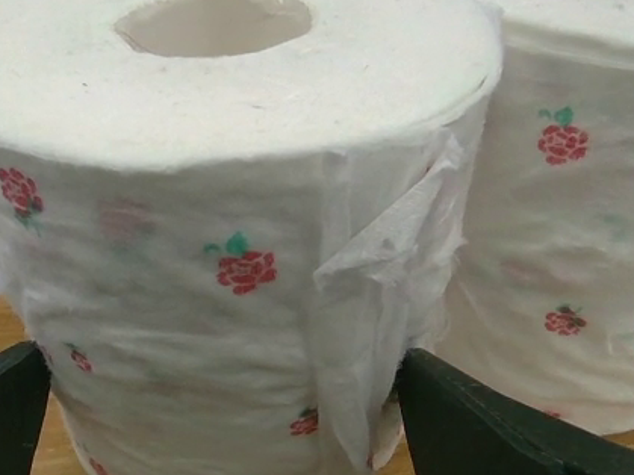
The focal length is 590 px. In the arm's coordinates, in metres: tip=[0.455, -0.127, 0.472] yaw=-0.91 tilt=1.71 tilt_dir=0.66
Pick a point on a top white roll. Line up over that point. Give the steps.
Top white roll: at (82, 62)
Going straight down, the gripper lands at: (228, 451)
Gap right in the image ≈ -0.019 m
Gap up in the image ≈ -0.006 m (as if seen from straight overhead; perspective puts the point's pixel above the landing spot)
Image right, in the arm's axes = (cos(yaw), sin(yaw)) = (cos(-0.91), sin(-0.91)) = (0.614, -0.790)
Image up, in the arm's axes = (-sin(yaw), cos(yaw)) = (0.790, 0.614)
Move = gap right × image right + gap up × image up = -0.019 × (0.614, -0.790) + (-0.006) × (0.790, 0.614) = (-0.016, 0.011) m
Goal = tip + move = (0.455, -0.127) + (-0.016, 0.011) = (0.439, -0.116) m
Distance to move = √((-0.016)² + 0.011²) = 0.019 m
Already lined up (within 0.02 m)? 0.019 < 0.02, so yes
